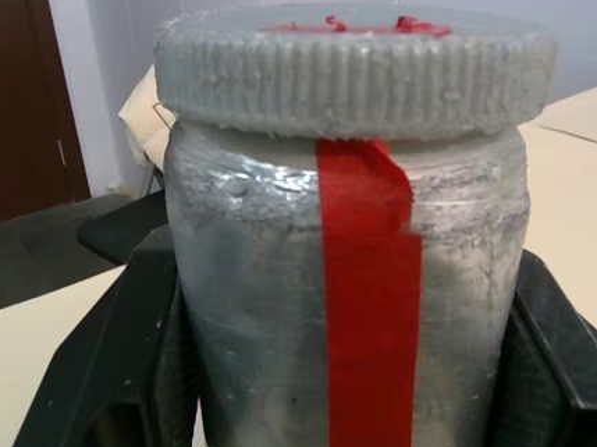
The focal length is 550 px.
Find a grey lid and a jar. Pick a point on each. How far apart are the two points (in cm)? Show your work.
Grey lid: at (235, 68), depth ~ 5.6 cm
Jar: at (260, 82), depth ~ 5.5 cm
Offset in the image plane ~ 0.3 cm
Depth offset = 5.6 - 5.5 = 0.1 cm
Distance = sqrt(offset in the image plane**2 + depth offset**2) = sqrt(0.3**2 + 0.1**2) = 0.3 cm
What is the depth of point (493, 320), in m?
0.062
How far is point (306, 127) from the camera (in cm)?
5.5
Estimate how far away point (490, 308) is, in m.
0.061
